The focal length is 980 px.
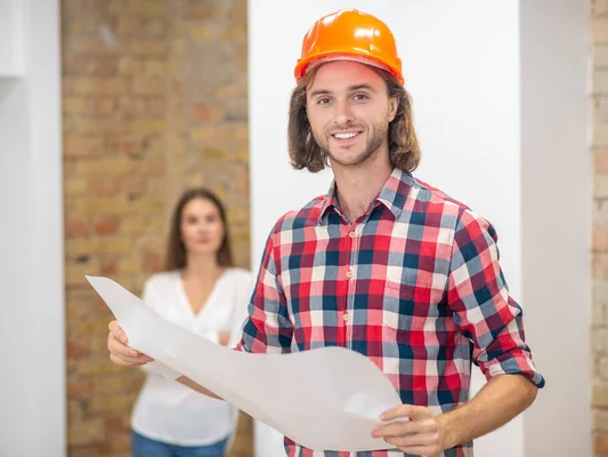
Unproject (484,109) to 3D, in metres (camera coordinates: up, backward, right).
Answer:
(0.31, -2.59, 0.48)

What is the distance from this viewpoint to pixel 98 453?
453 centimetres

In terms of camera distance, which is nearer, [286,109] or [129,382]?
[286,109]

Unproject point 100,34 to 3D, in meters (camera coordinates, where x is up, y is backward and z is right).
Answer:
(0.87, -4.42, -0.92)

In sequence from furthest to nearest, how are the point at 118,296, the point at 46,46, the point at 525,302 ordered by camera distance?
the point at 46,46 > the point at 525,302 > the point at 118,296

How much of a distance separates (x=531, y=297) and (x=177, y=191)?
7.86ft

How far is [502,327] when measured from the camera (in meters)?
1.56

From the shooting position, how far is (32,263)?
4081 mm

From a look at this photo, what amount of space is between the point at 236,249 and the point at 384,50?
113 inches

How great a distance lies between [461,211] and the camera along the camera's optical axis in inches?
63.3

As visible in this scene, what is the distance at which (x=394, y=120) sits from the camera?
177 centimetres

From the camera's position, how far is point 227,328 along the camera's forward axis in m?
3.71

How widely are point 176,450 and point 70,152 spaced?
4.73 ft

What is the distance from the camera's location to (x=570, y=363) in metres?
2.82

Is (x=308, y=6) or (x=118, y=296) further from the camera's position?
(x=308, y=6)

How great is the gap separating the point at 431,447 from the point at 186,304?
243 centimetres

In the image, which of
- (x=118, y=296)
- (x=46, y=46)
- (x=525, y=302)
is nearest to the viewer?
(x=118, y=296)

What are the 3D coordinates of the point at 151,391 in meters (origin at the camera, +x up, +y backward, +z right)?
(-0.61, -3.66, -0.57)

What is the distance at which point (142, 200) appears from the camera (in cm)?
462

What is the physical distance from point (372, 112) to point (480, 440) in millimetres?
1271

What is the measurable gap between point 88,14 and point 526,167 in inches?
98.8

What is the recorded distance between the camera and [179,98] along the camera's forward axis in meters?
4.64

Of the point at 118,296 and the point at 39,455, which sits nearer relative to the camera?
the point at 118,296
